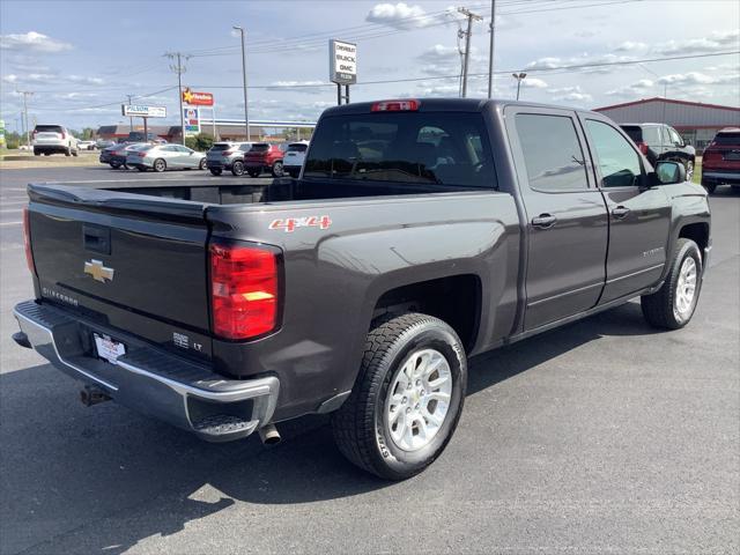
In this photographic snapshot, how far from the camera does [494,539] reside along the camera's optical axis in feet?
9.52

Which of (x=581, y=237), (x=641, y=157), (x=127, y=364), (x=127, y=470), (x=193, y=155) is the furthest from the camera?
(x=193, y=155)

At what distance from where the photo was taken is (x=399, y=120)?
4.46 m

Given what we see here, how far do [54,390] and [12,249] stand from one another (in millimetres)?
6177

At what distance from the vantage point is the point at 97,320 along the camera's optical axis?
332 cm

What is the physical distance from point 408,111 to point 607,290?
76.6 inches

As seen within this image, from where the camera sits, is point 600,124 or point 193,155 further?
point 193,155

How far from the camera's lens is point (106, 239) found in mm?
3064

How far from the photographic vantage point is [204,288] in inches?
105

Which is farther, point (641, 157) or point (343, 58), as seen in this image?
point (343, 58)

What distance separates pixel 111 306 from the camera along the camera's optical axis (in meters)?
3.17

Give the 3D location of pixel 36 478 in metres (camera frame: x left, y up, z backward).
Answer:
(1.69, -1.02, -3.35)

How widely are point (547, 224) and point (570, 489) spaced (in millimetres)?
1562

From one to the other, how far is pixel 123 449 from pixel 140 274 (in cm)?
128

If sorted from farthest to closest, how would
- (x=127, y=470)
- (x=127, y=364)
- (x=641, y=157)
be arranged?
(x=641, y=157) → (x=127, y=470) → (x=127, y=364)

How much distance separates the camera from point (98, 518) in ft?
9.86

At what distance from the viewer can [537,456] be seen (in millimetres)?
3668

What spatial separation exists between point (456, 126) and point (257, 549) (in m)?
2.68

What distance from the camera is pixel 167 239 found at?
9.04 feet

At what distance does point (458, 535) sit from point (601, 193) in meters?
2.73

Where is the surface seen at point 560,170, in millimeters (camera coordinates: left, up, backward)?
(-1254, 705, -4355)

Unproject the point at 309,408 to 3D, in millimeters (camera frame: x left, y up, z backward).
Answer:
(270, -584, -2941)

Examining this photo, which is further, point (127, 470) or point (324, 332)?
point (127, 470)
